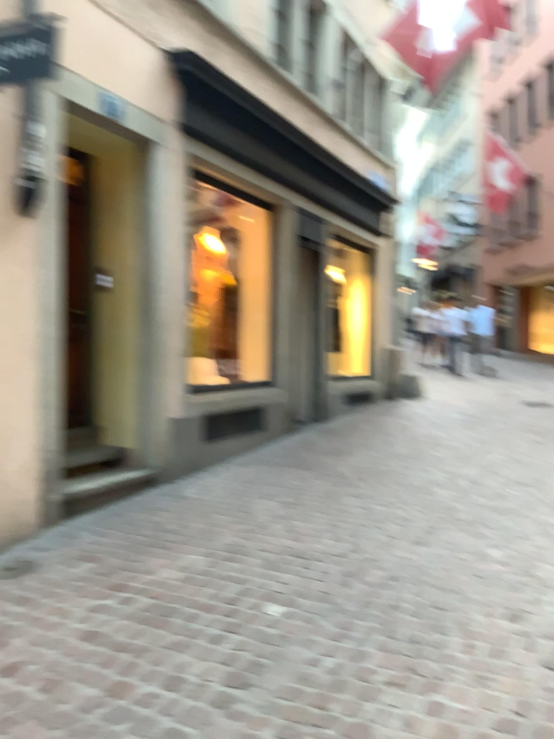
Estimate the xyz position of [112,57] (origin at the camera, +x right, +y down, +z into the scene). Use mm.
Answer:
(-1215, -2259, 4613)

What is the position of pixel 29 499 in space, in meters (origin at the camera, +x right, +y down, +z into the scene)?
(-1.55, 0.87, 3.90)

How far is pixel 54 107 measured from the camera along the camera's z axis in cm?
414

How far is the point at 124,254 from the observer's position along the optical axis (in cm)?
490

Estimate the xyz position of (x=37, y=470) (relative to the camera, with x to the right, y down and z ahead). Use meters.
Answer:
(-1.53, 0.70, 3.97)

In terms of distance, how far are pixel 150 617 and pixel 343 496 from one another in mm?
1958

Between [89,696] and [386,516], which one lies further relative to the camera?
[386,516]

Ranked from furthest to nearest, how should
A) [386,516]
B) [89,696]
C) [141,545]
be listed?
[386,516] → [141,545] → [89,696]

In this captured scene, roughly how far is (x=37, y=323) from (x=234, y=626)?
93.2 inches

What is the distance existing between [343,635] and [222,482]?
96.8 inches

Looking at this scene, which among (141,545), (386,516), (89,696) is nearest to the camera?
(89,696)

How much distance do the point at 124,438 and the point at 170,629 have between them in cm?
253

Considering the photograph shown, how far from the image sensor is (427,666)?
87.3 inches

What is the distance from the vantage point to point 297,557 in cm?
328

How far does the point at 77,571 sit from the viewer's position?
3.18 meters

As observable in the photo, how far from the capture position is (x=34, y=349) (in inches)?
155

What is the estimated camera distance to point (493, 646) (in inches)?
92.0

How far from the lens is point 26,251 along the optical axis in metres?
3.85

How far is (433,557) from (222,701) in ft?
4.94

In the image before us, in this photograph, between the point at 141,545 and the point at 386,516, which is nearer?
the point at 141,545

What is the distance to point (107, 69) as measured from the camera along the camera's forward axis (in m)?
4.55

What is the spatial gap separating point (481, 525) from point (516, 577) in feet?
2.37
